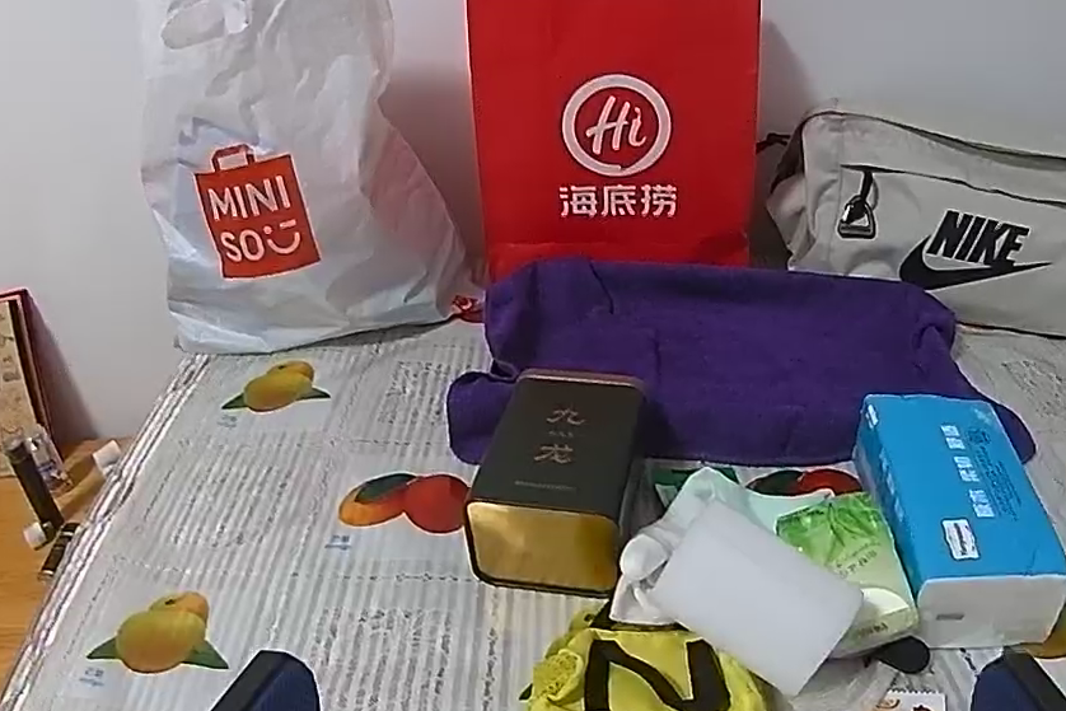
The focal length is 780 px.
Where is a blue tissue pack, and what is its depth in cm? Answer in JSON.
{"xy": [961, 514], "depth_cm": 38.0}
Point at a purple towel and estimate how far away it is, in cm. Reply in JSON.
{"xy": [725, 368], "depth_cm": 58.6}
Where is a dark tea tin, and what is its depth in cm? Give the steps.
Pixel: (553, 495)
Opposite edges: (476, 471), (635, 492)
Size in the image = √((635 - 476)² + (492 - 471)²) = 160 px
Physical size ≈ 8.3 cm
Depth = focal length × physical size / size in the image = 780 × 8.3 / 160 = 40.5 cm
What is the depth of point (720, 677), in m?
0.342
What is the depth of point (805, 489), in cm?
48.4
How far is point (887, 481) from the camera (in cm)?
42.0
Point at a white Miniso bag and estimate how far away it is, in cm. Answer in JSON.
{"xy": [280, 164], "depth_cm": 47.8}
